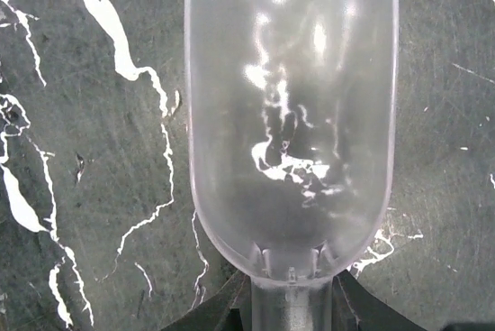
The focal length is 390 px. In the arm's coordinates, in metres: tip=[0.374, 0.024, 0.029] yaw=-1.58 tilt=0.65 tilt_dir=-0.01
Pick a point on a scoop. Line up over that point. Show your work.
Scoop: at (291, 59)
Spot straight below the gripper: (293, 270)
Gap right in the picture ≈ -0.001 m
Gap up in the picture ≈ 0.073 m
Picture right, in the arm's axes = (cos(yaw), sin(yaw)) = (cos(-1.58), sin(-1.58)) = (-0.009, -1.000)
Picture up, in the arm's axes = (-sin(yaw), cos(yaw)) = (1.000, -0.009)
Move = gap right * picture right + gap up * picture up = -0.001 * (-0.009, -1.000) + 0.073 * (1.000, -0.009) = (0.073, 0.000) m
Target = tip + move = (0.374, 0.024) + (0.073, 0.000) = (0.447, 0.024) m
Distance to move = sqrt(0.073^2 + 0.000^2) = 0.073 m
Lined up to begin with (within 0.02 m)? 0.073 >= 0.02, so no
